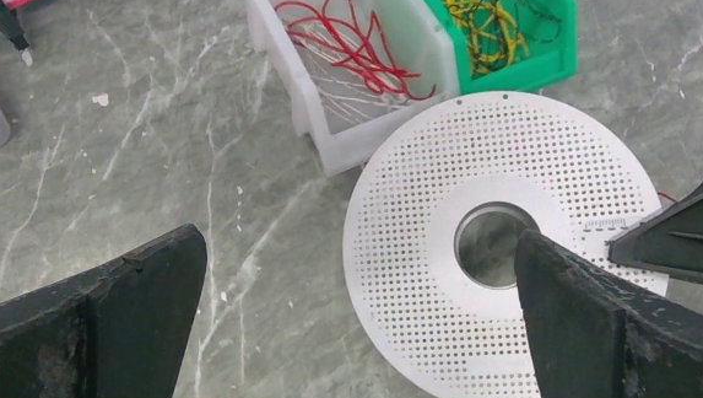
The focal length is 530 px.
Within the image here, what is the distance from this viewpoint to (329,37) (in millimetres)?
462

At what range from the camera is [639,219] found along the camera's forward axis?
32.5 cm

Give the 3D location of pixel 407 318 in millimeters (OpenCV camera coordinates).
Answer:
(36, 75, 337)

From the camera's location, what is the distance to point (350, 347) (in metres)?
0.396

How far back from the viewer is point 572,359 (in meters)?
0.103

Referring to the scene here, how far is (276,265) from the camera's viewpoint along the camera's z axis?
40.9cm

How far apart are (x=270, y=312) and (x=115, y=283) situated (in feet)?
0.992

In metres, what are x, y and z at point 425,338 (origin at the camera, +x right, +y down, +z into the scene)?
(0.047, 0.087, 0.334)

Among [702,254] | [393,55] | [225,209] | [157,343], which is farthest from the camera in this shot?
[393,55]

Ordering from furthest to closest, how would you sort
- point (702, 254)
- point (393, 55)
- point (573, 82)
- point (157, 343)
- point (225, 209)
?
point (573, 82)
point (393, 55)
point (225, 209)
point (702, 254)
point (157, 343)

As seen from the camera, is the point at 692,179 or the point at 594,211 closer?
the point at 594,211

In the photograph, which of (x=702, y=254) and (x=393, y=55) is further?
(x=393, y=55)

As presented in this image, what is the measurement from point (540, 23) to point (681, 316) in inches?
16.70

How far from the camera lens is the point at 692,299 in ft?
1.442

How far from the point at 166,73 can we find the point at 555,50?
333 mm

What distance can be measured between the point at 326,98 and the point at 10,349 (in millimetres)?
388

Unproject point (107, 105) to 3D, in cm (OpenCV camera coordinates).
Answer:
(-19.6, -7.6, 43.4)

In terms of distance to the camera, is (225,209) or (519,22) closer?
(225,209)

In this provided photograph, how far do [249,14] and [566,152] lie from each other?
26.9 centimetres

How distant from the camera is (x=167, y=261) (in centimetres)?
12.5

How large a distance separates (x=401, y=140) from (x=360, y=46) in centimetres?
14.3

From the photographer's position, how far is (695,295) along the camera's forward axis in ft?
1.445

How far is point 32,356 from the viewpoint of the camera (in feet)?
0.259
